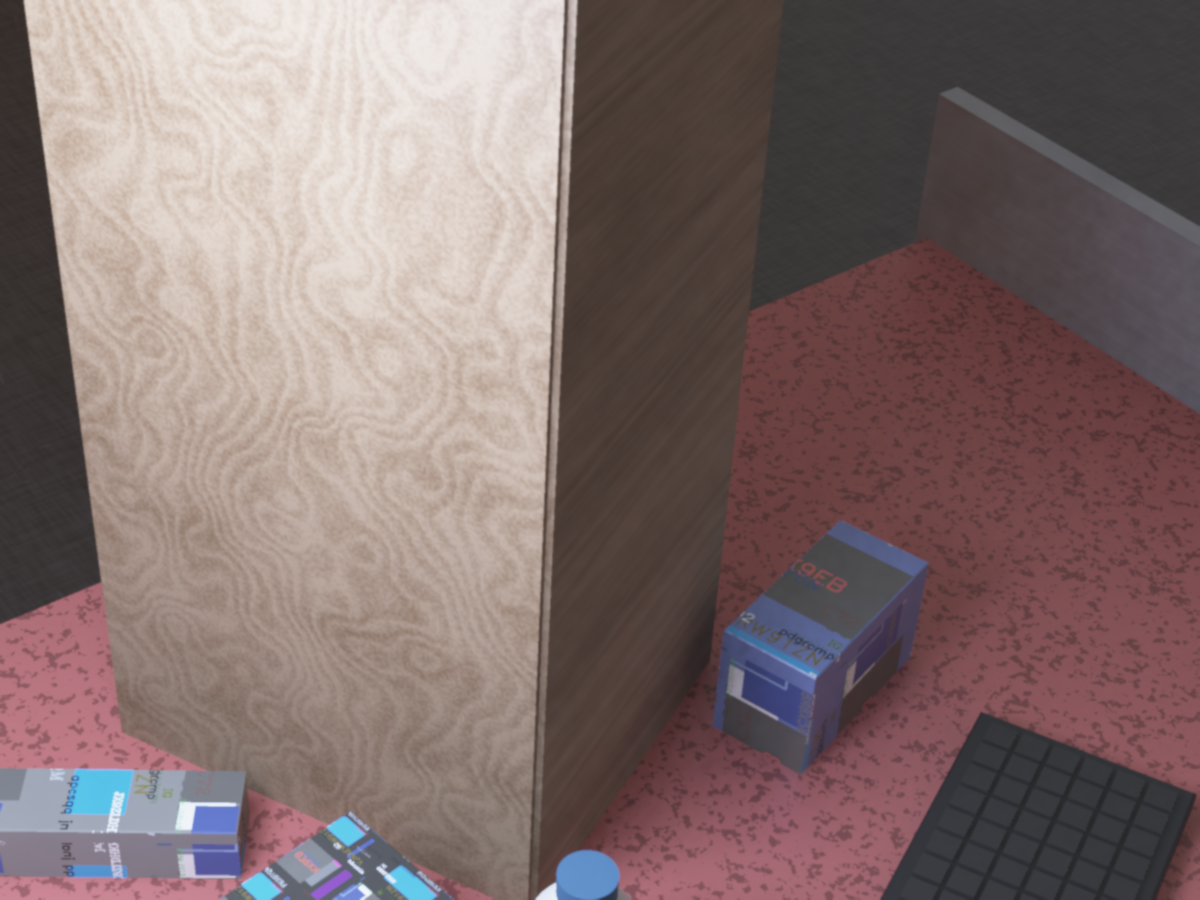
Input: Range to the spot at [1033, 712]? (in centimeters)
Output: Maybe 125.9 centimetres.
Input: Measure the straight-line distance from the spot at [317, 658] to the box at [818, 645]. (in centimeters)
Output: They're about 28.5 centimetres apart.
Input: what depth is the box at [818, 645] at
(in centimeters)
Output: Estimated at 118.2 centimetres.
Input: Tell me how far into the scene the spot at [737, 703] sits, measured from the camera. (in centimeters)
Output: It's roughly 121.3 centimetres from the lens.
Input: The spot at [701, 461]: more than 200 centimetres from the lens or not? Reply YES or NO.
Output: NO.
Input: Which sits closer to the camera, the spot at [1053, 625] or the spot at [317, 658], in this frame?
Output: The spot at [317, 658] is closest.
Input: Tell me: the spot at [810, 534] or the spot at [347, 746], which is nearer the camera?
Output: It looks like the spot at [347, 746] is nearer.
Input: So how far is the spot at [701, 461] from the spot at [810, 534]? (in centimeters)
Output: Roughly 26.6 centimetres in a straight line.
